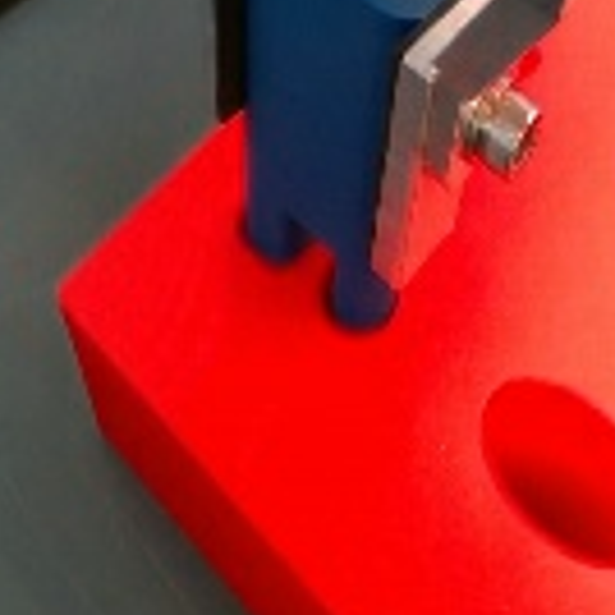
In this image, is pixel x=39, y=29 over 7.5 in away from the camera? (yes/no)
yes
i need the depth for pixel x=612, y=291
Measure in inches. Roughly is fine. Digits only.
7
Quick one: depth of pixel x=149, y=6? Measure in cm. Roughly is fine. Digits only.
29
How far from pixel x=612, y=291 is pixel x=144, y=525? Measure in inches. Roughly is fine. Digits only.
5
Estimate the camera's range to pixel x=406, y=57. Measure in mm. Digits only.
109
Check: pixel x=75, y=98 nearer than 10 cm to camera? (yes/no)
no
